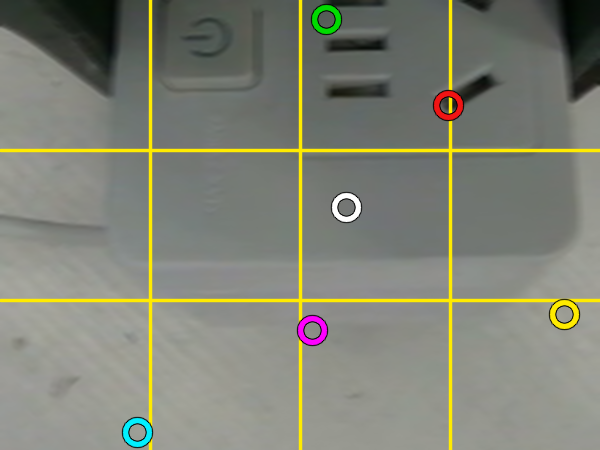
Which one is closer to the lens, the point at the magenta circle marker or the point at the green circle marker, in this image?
point at the green circle marker
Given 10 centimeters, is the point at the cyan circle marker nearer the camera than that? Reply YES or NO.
NO
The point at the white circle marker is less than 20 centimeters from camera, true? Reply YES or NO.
YES
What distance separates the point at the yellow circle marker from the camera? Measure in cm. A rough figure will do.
23
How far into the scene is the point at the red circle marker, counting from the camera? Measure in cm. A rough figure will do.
11
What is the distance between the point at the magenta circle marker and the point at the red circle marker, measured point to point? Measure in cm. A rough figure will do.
13
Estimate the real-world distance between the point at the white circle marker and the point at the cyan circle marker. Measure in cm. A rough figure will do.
14
